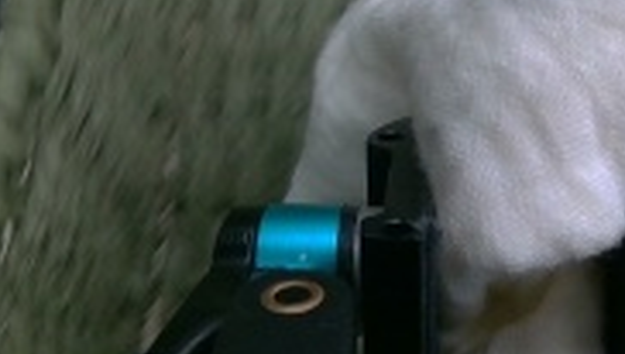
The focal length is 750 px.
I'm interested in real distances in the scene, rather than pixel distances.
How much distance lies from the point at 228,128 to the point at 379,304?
0.098 meters

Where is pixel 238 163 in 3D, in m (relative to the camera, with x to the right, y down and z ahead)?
(-0.015, -0.003, 0.168)

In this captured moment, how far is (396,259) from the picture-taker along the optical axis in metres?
0.078

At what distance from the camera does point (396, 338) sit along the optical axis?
0.263 feet

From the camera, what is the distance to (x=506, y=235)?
81mm

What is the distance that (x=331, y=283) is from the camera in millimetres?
75

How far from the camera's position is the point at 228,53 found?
0.177m

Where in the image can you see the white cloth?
[564,146]

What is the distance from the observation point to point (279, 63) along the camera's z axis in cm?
17.4

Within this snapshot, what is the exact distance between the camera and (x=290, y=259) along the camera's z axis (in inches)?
3.34

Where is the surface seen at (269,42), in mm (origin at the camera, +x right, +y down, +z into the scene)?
(-9, -31, 176)

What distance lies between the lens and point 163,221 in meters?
0.165

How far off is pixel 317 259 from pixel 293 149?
3.35 inches
